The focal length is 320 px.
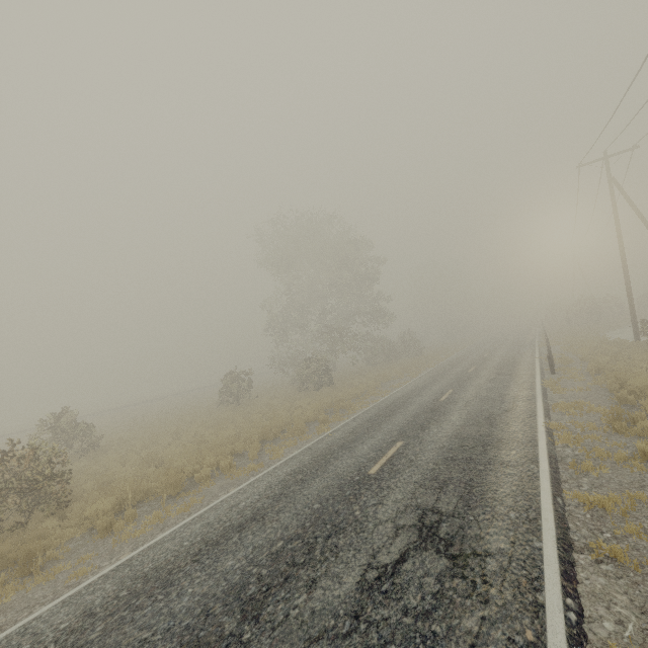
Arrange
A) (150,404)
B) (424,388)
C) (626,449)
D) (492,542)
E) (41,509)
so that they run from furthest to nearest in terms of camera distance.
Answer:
(150,404) > (424,388) > (41,509) > (626,449) > (492,542)

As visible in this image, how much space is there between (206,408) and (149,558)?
23392mm

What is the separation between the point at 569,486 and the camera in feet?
20.8

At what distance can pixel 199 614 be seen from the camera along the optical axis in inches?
178

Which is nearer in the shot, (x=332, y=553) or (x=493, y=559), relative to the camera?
(x=493, y=559)

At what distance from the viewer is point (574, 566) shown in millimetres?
4406

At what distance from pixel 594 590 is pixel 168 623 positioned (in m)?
5.57

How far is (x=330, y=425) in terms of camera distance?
579 inches

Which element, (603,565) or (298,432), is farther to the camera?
(298,432)

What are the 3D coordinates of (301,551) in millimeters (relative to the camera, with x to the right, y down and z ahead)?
(-385, 3839, 5473)

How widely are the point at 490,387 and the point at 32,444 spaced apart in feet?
57.8

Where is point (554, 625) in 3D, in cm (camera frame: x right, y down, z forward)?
(252, 330, 355)

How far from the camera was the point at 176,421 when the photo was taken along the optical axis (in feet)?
73.2

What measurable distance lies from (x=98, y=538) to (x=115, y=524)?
1.58ft

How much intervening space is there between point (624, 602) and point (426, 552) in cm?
227

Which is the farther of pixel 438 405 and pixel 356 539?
pixel 438 405

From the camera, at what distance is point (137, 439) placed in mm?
18609

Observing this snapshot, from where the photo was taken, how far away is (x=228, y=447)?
1329cm

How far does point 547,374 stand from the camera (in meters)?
16.7

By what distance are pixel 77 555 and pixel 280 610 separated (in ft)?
19.9

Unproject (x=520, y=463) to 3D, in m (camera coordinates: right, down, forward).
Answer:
(4.46, 3.15, 7.33)

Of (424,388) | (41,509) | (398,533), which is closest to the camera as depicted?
(398,533)

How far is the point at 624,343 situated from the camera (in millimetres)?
19500
